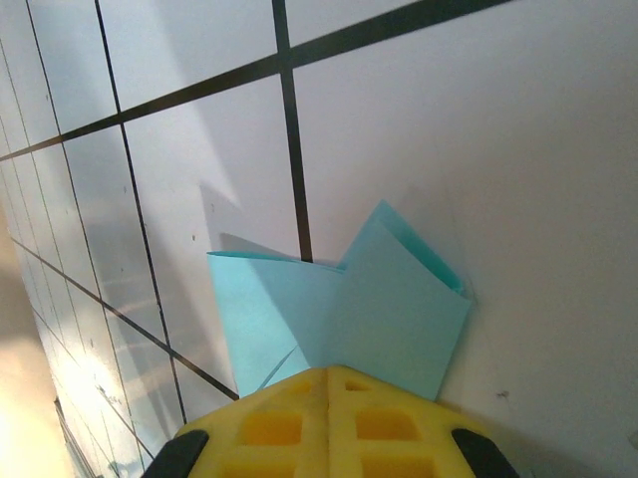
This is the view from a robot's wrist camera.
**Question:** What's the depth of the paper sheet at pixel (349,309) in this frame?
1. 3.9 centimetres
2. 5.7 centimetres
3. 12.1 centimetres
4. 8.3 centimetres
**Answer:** 4

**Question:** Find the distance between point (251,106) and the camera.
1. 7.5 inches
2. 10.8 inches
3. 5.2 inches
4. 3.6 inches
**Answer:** 4

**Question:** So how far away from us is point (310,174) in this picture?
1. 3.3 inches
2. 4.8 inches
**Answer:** 1

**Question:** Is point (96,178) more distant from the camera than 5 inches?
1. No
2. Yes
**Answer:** 2

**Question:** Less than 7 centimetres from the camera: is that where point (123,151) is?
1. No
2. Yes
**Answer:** 1

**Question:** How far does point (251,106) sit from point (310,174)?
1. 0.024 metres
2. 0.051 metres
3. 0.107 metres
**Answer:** 1

